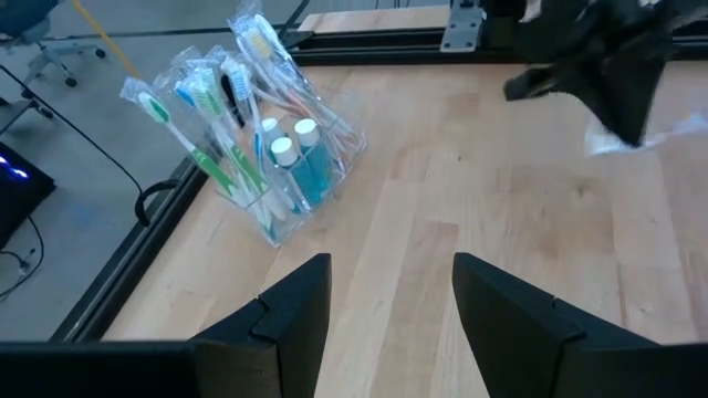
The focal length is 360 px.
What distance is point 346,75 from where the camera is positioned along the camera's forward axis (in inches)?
22.85

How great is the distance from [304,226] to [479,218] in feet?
0.637

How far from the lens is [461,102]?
0.487 metres

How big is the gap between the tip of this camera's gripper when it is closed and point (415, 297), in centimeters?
24.4

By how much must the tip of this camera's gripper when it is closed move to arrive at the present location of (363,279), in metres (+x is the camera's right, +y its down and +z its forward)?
(-0.004, 0.058, 0.253)

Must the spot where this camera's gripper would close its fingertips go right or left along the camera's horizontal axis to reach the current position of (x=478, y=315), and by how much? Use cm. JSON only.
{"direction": "right", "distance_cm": 2.0}

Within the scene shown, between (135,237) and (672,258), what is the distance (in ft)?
6.197

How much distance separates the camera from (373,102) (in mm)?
528

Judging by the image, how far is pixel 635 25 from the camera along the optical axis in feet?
0.862

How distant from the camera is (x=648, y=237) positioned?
0.325 m

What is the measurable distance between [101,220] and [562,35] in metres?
2.114

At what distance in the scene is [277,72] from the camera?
36.7 centimetres

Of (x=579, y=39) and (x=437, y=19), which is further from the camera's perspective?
(x=437, y=19)

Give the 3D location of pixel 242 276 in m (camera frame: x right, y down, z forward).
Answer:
(-0.126, 0.082, 0.395)

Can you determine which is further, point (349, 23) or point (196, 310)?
point (349, 23)

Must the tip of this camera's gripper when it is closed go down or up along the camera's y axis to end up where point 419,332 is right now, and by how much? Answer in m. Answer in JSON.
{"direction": "down", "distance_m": 0.097}

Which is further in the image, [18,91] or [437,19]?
[18,91]

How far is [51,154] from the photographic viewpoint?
2293mm

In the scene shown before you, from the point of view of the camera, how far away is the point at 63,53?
3.133m

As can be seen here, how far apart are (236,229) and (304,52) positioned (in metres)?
0.351

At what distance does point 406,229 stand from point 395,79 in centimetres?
27.2

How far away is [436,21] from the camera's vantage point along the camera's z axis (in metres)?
0.604

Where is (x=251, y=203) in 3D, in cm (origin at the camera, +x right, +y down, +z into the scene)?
(-11.0, 0.1, 37.5)

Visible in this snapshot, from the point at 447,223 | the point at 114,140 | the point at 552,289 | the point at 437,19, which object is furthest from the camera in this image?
the point at 114,140

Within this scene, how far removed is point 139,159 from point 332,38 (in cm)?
185.1

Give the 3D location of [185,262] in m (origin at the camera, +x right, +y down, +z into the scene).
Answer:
(-0.203, 0.071, 0.423)

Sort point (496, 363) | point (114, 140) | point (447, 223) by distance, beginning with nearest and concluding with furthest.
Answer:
point (496, 363), point (447, 223), point (114, 140)
